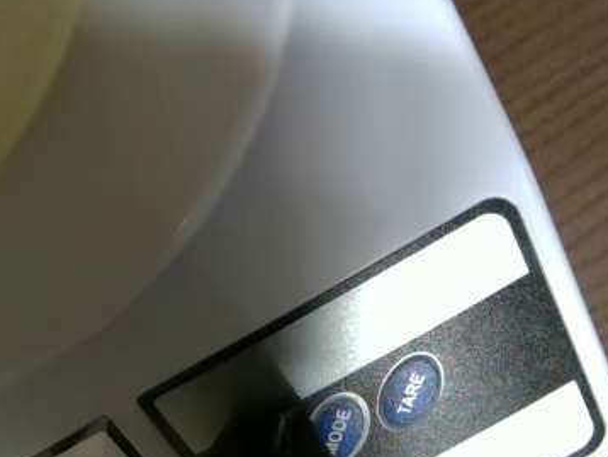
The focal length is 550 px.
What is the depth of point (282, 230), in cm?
8.4
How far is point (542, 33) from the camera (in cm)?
10.2
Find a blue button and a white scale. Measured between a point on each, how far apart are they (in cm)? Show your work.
Blue button: at (410, 391), depth ≈ 9.4 cm
White scale: at (372, 257), depth ≈ 8.6 cm
Offset across the image ≈ 2.4 cm
Depth offset = 9.4 - 8.6 = 0.8 cm
Straight-line distance = √(offset across the image² + depth offset²) = √(2.4² + 0.8²) = 2.5 cm
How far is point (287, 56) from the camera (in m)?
0.08
